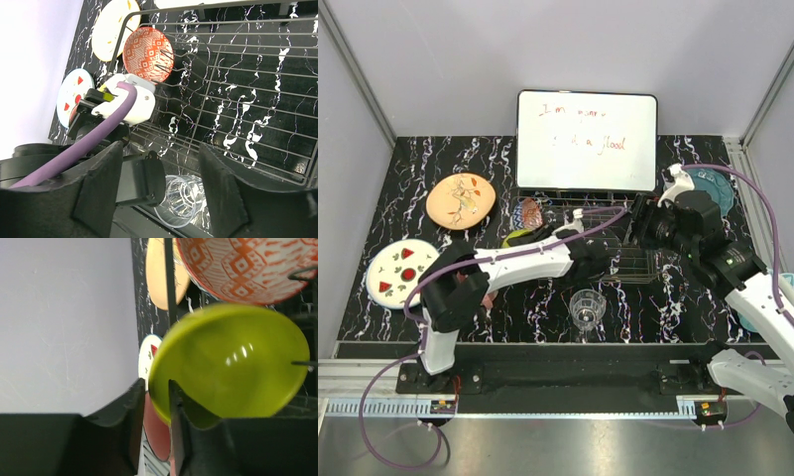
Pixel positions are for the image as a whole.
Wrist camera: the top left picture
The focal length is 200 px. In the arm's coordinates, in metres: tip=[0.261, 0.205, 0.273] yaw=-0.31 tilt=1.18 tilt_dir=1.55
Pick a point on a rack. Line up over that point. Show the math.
Rack: at (238, 89)
Where the gripper would land: (240, 156)
Error right in the image ≈ 0.009 m
Error up in the image ≈ 0.126 m
Image right, in the arm's axes = (cos(yaw), sin(yaw)) = (cos(-0.31), sin(-0.31)) = (0.952, -0.305)
Image up, in the arm's axes = (-sin(yaw), cos(yaw)) = (0.305, 0.952)
Move = error right · image right + error up · image up = 0.009 · (0.952, -0.305) + 0.126 · (0.305, 0.952) = (0.047, 0.117) m
Goal = tip + move = (0.261, 0.205) + (0.047, 0.117) = (0.308, 0.322) m
Distance to move = √(0.047² + 0.117²) = 0.126 m
Already lined up (within 0.02 m)? 0.126 ≥ 0.02, so no
